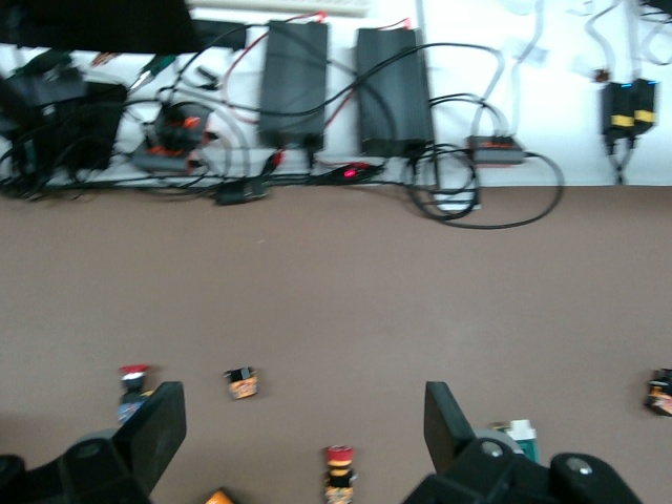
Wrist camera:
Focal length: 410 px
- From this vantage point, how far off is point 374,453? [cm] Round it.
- 60 cm
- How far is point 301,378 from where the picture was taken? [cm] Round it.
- 62 cm
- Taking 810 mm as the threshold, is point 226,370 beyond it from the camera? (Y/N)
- N
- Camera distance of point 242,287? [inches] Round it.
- 26 in
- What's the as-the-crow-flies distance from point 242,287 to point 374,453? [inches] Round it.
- 13 in
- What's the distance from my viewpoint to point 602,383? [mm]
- 644 mm
